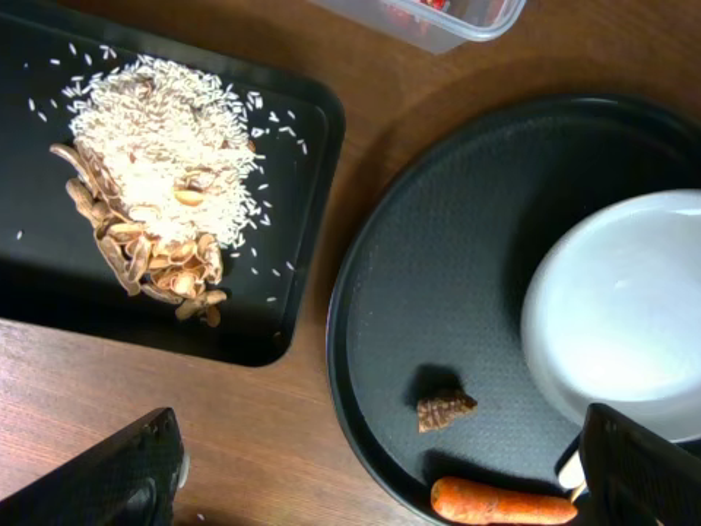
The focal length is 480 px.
Input: From the camera's view, compared with the black tray at (35, 278), is the rice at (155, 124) right or left?
Output: right
Input: in the photo, does the rice have to go down or up to get to the black tray at (35, 278)?
Output: down
